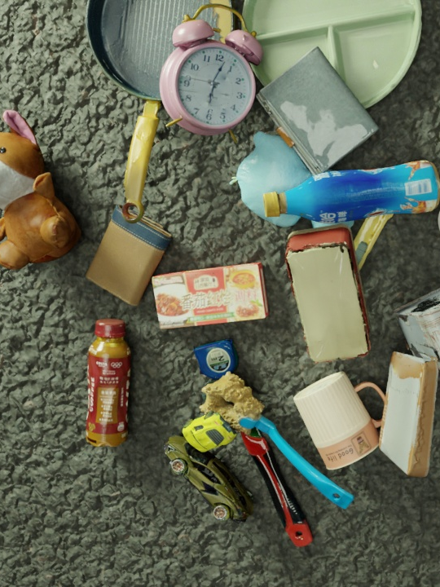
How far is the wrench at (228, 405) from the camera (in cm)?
105.9
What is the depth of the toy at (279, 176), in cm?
98.2
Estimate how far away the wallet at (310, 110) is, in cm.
94.4
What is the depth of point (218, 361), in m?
1.028
